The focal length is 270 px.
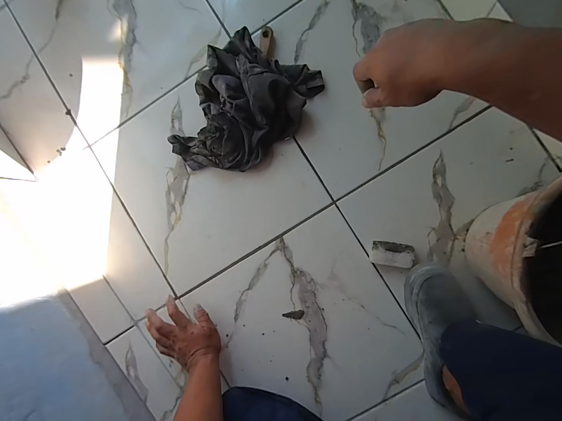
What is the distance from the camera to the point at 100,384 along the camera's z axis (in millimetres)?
464

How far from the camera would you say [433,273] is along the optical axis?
49.6 centimetres

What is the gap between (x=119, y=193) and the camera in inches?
23.94

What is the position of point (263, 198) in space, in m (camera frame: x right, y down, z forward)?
(-0.037, -0.025, 0.582)

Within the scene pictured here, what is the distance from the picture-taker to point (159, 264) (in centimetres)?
60.1

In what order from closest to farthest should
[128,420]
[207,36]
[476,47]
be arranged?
[476,47]
[128,420]
[207,36]

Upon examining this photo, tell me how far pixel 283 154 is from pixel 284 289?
0.951 ft

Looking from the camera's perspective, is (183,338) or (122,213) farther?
(122,213)

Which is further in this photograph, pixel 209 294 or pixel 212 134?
pixel 209 294

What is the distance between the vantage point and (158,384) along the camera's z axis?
56.1 centimetres

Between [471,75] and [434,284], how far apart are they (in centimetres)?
40.5

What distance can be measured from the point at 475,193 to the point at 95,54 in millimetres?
878

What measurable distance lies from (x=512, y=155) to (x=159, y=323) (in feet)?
2.565

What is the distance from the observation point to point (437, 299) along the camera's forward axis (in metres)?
0.505

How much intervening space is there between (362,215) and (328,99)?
0.256 metres

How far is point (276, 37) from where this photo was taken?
58.1cm

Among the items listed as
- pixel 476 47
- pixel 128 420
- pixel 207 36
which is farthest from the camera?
pixel 207 36

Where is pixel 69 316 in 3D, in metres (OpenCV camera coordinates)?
(-0.387, 0.195, 0.493)

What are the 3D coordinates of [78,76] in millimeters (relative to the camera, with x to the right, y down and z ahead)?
(-460, -306, 613)

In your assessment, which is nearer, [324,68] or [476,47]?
[476,47]

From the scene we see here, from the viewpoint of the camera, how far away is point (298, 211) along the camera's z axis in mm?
574

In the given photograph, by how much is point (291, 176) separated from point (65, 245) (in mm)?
502

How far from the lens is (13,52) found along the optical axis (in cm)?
61.3
